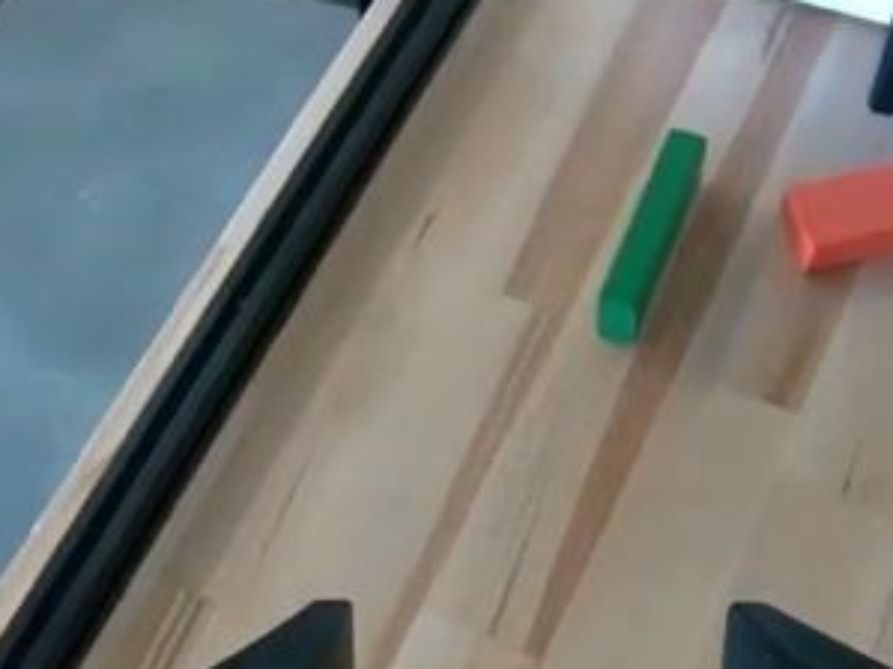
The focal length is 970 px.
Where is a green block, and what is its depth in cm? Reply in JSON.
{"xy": [634, 270], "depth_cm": 33.0}
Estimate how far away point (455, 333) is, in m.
0.357
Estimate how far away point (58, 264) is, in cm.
151.0
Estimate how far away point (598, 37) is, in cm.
39.9
